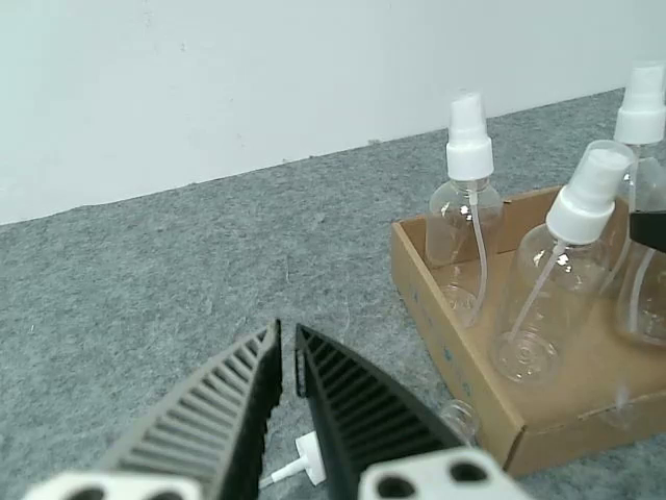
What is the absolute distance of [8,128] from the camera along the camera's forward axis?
41.3cm

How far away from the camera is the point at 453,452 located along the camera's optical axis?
0.259 ft

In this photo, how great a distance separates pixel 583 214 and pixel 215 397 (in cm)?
17.4

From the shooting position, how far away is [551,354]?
268mm

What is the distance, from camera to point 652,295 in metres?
0.276

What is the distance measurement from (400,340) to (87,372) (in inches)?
8.49

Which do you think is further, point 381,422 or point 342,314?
point 342,314

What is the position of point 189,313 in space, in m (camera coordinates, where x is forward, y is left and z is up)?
(0.356, 0.108, -0.045)

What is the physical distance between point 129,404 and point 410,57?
387mm

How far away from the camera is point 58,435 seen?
29.0cm

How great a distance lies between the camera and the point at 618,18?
0.485 m

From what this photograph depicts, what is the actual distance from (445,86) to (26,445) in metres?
0.468

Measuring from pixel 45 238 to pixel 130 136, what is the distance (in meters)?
0.122

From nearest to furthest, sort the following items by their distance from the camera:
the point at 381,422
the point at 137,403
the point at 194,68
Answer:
the point at 381,422 < the point at 137,403 < the point at 194,68

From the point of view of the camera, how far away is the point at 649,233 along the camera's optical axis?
0.733 feet

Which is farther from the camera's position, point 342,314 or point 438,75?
point 438,75

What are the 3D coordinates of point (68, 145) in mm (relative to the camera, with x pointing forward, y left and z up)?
(435, 244, 100)

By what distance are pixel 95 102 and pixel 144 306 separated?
193mm

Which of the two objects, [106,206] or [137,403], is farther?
[106,206]

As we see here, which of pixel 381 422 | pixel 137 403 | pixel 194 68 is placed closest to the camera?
pixel 381 422

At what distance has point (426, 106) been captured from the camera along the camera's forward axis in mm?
500

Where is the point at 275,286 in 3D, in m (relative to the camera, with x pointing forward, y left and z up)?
(0.368, 0.045, -0.026)

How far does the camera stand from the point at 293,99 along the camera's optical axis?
0.458m
